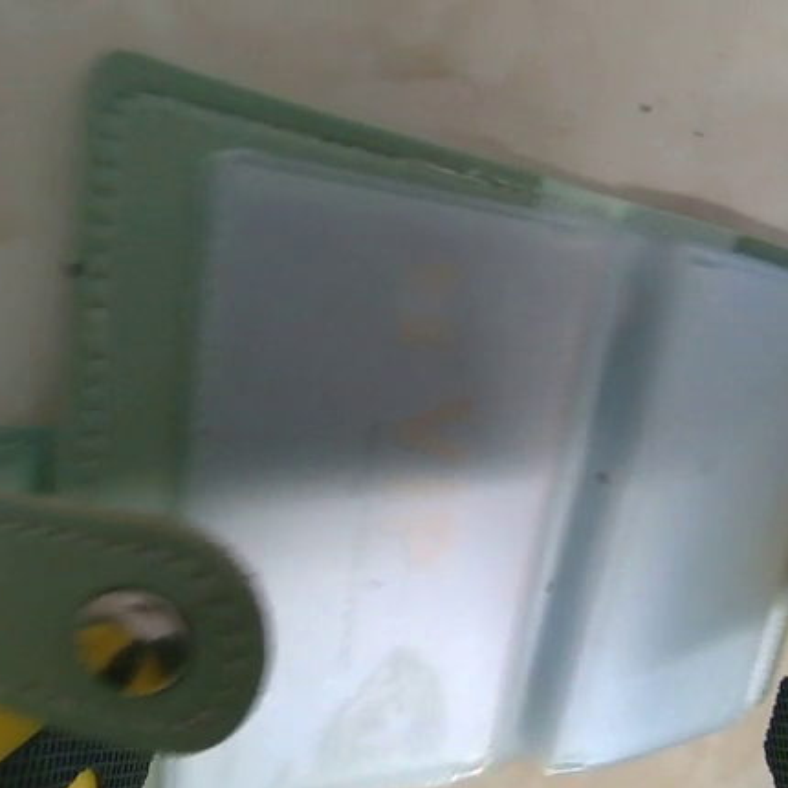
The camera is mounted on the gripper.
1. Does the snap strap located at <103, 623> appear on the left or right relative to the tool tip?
Left, that's it.
